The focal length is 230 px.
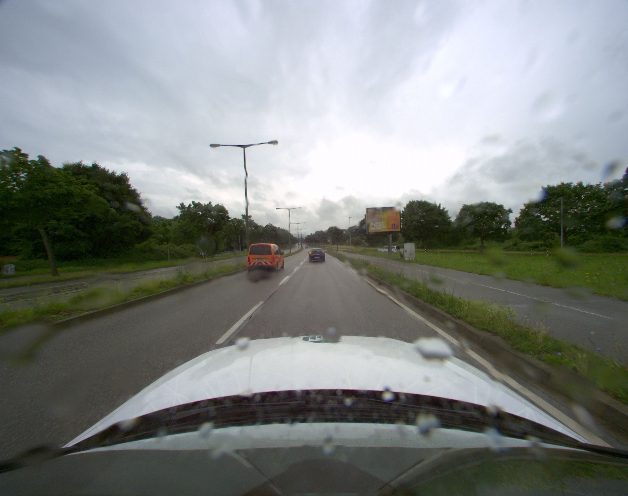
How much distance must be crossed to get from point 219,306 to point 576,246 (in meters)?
80.5

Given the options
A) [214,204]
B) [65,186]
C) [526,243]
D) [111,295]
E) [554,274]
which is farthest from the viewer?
[526,243]

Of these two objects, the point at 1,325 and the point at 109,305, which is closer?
the point at 1,325

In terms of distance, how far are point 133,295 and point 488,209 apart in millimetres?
52992

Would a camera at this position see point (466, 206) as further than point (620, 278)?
Yes

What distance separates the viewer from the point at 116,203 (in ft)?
92.4

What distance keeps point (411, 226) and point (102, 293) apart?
52.6 metres

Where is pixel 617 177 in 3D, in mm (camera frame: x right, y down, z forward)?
(35331, -8023, 27709)

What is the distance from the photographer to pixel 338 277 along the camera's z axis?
11482 millimetres

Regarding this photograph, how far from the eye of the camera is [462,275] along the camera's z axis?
30.9 feet

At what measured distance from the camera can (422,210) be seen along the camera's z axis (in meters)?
51.5

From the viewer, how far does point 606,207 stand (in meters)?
25.1

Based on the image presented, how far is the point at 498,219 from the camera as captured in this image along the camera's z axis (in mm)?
42828

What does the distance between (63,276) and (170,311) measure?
19.0 metres

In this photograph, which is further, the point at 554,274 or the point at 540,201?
the point at 540,201

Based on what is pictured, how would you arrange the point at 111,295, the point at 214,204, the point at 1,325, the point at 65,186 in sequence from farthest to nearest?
the point at 214,204
the point at 65,186
the point at 111,295
the point at 1,325

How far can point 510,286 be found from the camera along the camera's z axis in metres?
6.84

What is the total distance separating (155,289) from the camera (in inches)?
295

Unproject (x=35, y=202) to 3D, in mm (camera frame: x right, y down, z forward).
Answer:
(-19222, -2993, 15968)

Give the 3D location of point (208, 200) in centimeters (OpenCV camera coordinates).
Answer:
(-1905, -795, 4079)

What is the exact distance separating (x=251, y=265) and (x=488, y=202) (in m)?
48.6

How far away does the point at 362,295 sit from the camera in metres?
7.13

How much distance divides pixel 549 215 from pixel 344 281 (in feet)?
156
